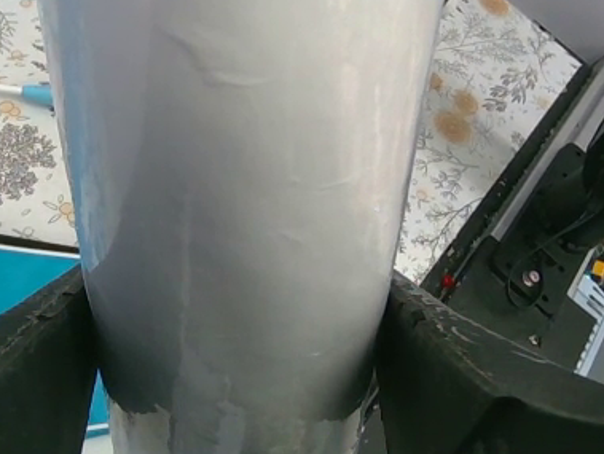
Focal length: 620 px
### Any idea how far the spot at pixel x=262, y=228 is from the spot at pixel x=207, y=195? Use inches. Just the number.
0.4

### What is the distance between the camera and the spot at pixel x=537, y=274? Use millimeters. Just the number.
557

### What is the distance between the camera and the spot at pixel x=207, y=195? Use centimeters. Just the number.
8.4

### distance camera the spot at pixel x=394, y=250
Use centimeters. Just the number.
11.2

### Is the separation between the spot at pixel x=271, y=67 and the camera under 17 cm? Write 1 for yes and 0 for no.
1

